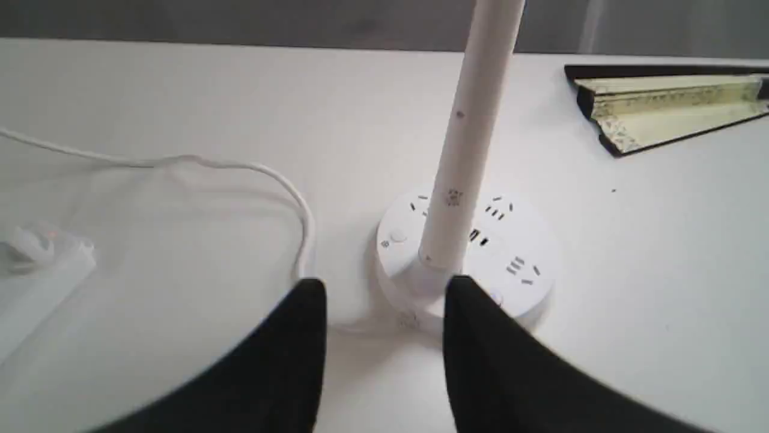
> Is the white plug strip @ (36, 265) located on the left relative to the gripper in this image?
yes
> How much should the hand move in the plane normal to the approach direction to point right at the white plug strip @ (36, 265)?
left: 255 mm, then down: 127 mm
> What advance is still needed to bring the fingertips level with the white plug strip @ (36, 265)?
approximately 261 mm
